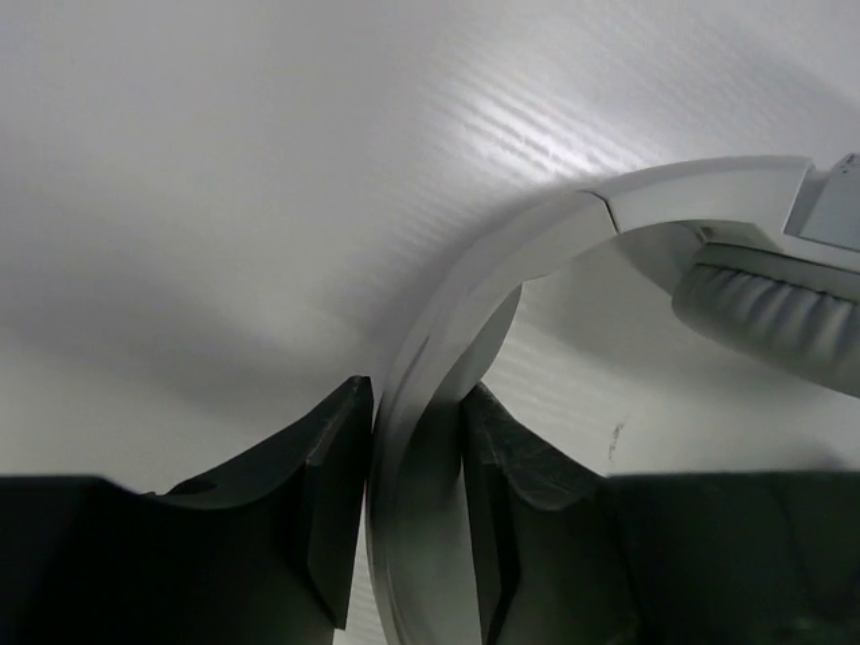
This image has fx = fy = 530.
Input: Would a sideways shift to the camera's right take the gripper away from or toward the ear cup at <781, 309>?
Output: toward
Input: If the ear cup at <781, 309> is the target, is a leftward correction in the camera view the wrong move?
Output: yes
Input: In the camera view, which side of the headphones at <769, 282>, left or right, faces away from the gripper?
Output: right
